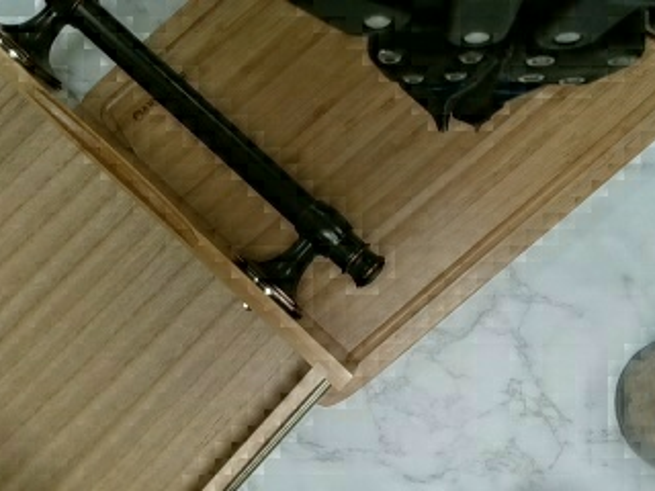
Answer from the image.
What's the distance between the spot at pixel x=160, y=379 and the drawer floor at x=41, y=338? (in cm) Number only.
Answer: 9.2
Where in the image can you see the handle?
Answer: x=215, y=131
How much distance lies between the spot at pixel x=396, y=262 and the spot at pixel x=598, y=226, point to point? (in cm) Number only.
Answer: 14.4
